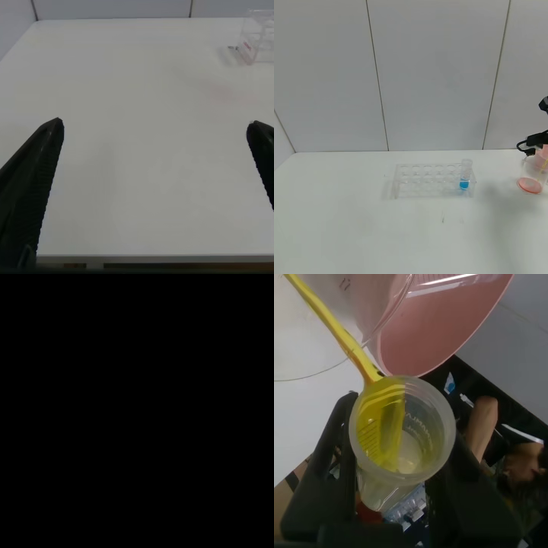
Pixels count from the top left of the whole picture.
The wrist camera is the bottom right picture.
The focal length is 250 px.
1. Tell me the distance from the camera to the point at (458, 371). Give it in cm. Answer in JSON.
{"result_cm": 95.9}
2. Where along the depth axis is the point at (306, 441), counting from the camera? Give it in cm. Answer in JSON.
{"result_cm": 31.7}
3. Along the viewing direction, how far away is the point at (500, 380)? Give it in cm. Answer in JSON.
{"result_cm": 61.4}
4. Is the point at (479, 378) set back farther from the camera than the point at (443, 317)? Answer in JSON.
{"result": true}
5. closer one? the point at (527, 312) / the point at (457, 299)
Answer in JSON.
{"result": "point at (457, 299)"}
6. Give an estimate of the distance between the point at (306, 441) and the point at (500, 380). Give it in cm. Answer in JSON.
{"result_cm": 46.7}
